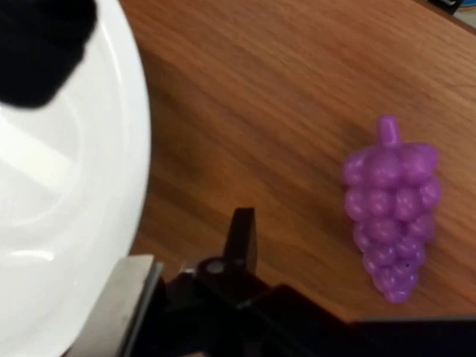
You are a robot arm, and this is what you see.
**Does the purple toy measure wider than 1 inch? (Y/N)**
Y

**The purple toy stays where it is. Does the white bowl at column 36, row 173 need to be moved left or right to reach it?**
Right

